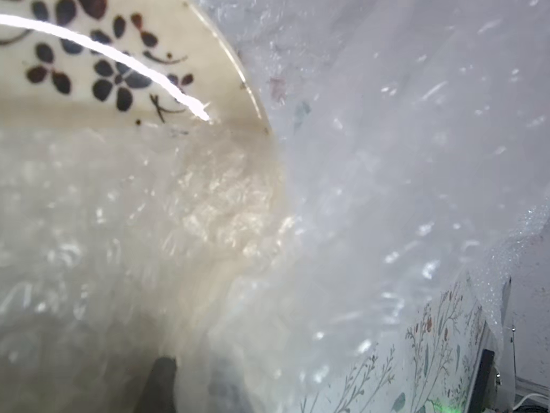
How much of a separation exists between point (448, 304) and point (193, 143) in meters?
0.315

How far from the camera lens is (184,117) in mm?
95

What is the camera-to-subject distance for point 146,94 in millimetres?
86

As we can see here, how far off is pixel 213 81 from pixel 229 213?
0.120ft

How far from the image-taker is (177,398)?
0.282 feet

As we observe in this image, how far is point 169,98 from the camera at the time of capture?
91mm

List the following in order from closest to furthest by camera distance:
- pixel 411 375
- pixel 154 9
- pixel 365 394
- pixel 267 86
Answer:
pixel 154 9, pixel 267 86, pixel 365 394, pixel 411 375

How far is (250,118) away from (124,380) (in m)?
0.075

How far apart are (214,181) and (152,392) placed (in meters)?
0.052

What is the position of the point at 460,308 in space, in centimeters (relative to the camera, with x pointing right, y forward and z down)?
(16.3, 37.3, 8.5)

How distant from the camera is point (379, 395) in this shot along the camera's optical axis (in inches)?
9.50

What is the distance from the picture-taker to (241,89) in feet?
0.354

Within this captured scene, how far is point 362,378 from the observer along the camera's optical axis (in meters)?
0.219

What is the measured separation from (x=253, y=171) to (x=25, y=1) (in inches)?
2.85

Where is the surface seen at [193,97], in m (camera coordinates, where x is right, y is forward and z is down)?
(-0.023, 0.096, -0.029)

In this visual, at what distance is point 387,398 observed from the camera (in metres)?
0.252

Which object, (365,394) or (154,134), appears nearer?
(154,134)

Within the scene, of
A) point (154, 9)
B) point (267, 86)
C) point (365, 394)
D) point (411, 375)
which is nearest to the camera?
point (154, 9)

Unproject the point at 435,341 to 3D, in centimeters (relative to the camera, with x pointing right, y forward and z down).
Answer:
(12.3, 32.4, 9.8)

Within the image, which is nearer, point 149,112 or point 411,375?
point 149,112

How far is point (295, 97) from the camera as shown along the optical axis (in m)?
0.134

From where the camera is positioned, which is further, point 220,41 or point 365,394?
point 365,394
